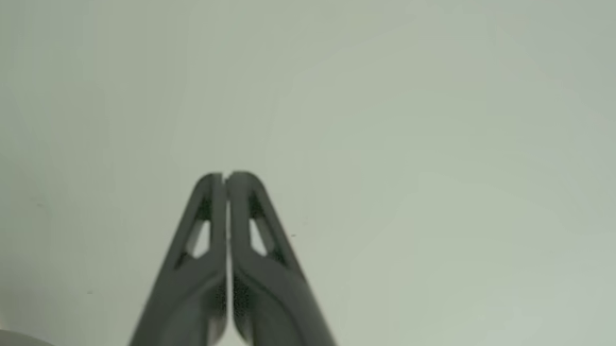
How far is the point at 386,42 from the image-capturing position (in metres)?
0.67

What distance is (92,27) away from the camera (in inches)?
23.53

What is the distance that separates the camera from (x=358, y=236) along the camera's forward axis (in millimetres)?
847

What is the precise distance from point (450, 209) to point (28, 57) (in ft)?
2.11

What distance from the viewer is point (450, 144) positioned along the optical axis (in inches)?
30.22

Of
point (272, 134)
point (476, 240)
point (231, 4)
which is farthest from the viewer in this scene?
point (476, 240)

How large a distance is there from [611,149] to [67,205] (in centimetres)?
79.3

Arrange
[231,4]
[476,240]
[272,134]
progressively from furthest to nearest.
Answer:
[476,240] → [272,134] → [231,4]

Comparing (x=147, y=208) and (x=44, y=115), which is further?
(x=147, y=208)

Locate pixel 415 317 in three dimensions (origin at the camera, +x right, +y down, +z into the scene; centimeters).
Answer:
(18.6, 25.6, 97.5)

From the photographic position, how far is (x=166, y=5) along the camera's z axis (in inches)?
23.45

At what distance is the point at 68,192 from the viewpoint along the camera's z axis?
738mm

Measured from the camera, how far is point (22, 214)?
0.75 metres

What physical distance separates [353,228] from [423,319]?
0.854 ft

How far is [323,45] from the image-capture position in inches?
25.76

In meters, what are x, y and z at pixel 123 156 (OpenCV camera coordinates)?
(-0.261, -0.023, 0.711)

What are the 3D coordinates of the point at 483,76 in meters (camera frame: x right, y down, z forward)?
(0.223, -0.125, 0.711)

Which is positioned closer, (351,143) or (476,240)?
(351,143)

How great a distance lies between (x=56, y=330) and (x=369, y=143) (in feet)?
2.18

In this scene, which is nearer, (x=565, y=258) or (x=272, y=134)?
(x=272, y=134)

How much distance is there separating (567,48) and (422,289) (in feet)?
1.46

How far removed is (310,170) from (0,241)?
0.51m

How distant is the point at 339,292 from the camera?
0.92 meters
